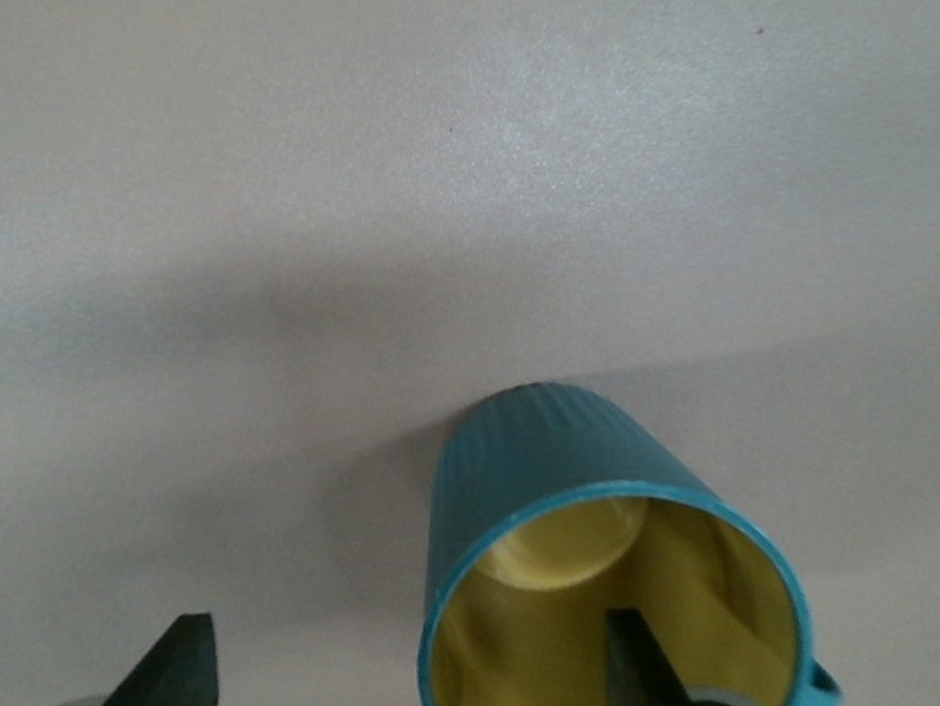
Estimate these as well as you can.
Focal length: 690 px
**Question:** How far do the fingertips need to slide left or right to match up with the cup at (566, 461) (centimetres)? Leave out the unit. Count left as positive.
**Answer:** -3.6

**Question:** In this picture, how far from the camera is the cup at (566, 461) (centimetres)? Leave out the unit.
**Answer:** 15.5

